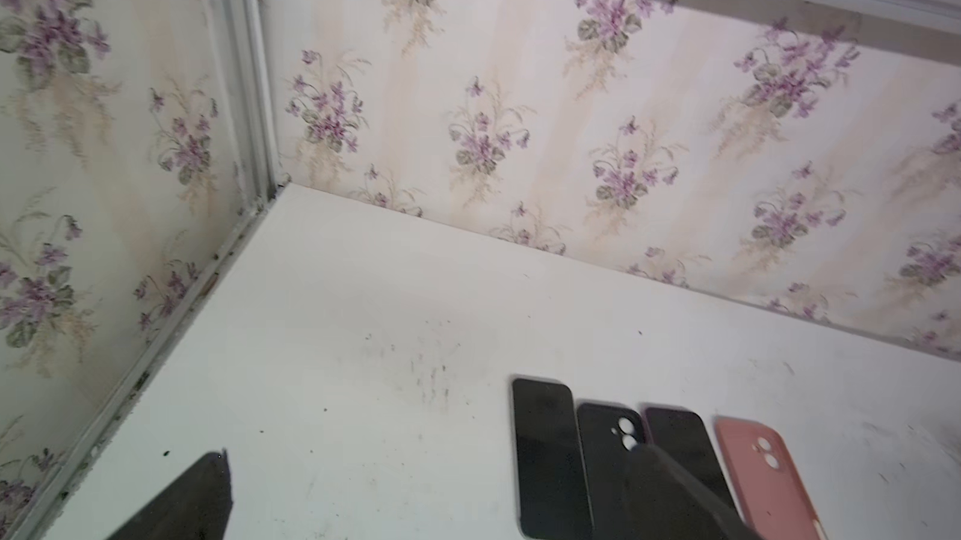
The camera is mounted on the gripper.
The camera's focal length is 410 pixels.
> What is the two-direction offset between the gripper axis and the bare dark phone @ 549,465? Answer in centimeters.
Move 12.3 centimeters right and 28.7 centimeters down.
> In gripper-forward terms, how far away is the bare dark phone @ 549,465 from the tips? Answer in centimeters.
I'd say 21.0 centimeters.
